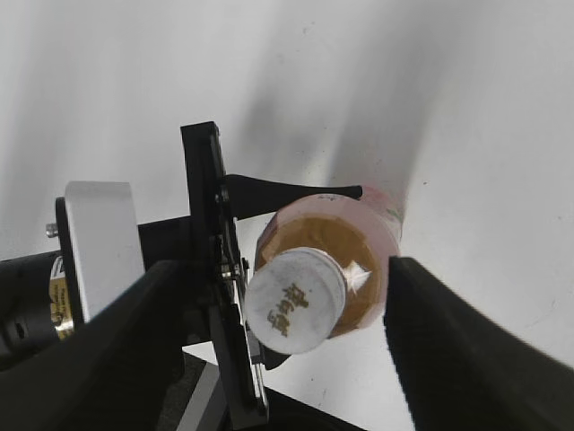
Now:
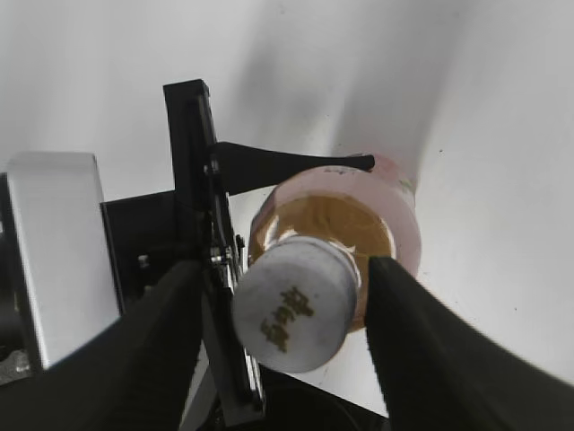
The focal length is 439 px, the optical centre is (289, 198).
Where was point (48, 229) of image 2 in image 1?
[97, 242]
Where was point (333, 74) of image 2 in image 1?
[327, 116]
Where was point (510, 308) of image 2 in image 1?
hidden
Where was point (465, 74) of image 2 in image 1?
[444, 116]
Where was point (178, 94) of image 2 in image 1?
[193, 134]
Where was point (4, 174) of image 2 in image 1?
[63, 198]
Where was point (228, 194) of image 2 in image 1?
[236, 219]
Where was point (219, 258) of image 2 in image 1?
[229, 273]
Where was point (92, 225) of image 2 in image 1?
[131, 240]
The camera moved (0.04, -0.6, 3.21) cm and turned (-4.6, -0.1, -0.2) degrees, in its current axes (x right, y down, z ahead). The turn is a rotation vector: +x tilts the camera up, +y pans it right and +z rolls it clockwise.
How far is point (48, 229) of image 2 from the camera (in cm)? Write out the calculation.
Same point in image 1: (97, 242)
Lens distortion: small
Without the rotation = (97, 242) rotated by (4.6, 0.1, 0.2) degrees = (99, 206)
Parallax in x = 99 - 48 = 51 px
Pixels from centre = 99 - 289 = -190 px
Depth = (focal length * move right - pixels from centre * move ahead) / parallax = (439 * 0.04 - (-190) * 3.21) / 51 = (17.56 - (-609.9)) / 51 = 627.46 / 51 = 12.3 cm
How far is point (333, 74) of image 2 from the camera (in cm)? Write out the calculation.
Same point in image 1: (327, 116)
Lens distortion: small
Without the rotation = (327, 116) rotated by (4.6, 0.1, 0.2) degrees = (329, 79)
Parallax in y = 79 - 74 = 5 px, too small to triangulate
Depth: about 31.2 cm
